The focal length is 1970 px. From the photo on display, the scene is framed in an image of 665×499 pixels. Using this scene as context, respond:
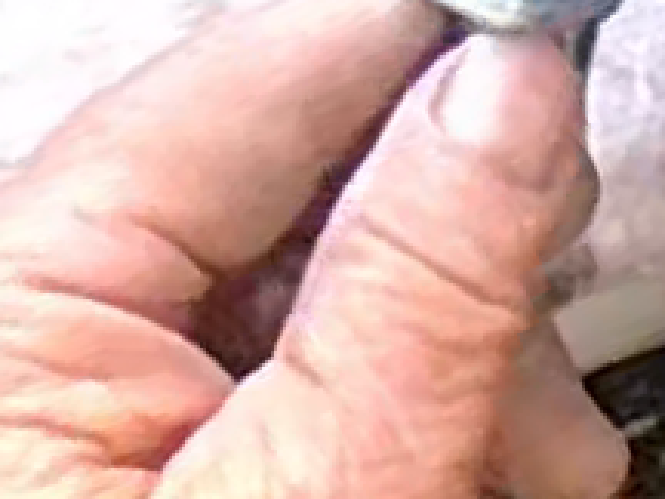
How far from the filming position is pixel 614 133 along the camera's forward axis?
245 millimetres

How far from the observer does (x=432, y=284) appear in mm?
173

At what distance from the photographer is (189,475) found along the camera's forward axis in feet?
0.53

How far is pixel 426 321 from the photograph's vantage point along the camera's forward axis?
0.17m

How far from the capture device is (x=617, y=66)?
247mm

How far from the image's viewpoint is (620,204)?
0.24m

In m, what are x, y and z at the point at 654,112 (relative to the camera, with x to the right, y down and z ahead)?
(0.039, -0.017, 0.246)

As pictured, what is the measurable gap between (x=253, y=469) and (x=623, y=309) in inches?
3.75

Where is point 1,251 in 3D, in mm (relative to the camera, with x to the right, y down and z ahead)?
(-28, 0, 167)

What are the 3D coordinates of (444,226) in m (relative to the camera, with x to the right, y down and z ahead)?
(0.010, -0.002, 0.177)

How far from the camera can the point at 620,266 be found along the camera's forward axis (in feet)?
0.80

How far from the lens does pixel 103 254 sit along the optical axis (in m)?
0.17

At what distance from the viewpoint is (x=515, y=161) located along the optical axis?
182 mm
